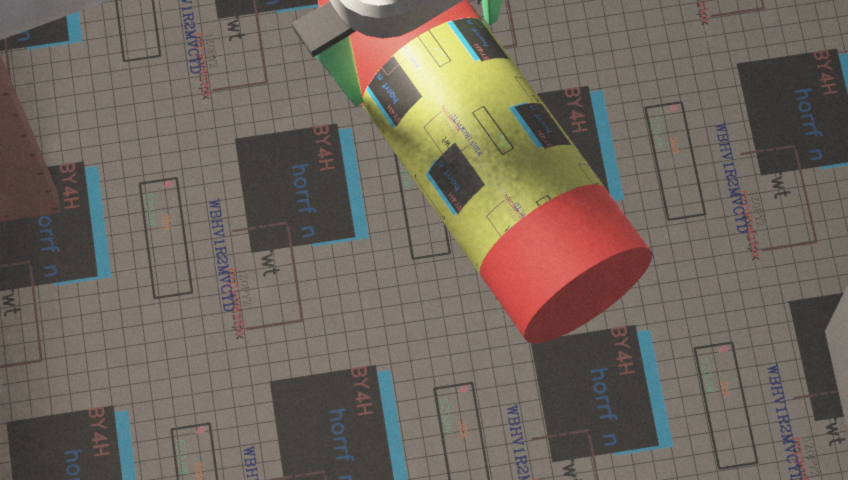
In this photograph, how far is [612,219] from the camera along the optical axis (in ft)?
3.935

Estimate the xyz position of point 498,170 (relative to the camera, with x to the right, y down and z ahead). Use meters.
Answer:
(0.036, -0.034, 1.202)

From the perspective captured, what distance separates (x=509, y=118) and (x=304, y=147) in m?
1.199

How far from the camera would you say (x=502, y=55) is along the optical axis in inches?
48.91

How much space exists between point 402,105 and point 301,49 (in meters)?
1.218

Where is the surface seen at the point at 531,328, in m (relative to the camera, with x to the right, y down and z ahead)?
(0.053, 0.043, 1.206)

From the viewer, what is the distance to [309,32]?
1161 mm

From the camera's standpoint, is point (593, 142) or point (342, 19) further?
point (593, 142)

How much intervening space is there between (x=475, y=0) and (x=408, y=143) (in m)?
1.238

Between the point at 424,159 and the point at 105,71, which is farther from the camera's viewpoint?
the point at 105,71

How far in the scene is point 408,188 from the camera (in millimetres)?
2387

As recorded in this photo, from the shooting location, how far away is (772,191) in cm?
238.3

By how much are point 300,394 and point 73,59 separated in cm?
41.3

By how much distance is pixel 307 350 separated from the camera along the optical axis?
7.654 feet

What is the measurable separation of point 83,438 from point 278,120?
366 millimetres

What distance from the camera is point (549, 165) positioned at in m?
1.204

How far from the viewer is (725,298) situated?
7.702ft

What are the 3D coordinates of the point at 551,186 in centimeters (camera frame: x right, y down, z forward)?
(6.2, -2.6, 119.8)

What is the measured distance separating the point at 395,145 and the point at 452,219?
5.2 centimetres

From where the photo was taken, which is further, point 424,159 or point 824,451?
point 824,451

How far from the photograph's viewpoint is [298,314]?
7.693ft
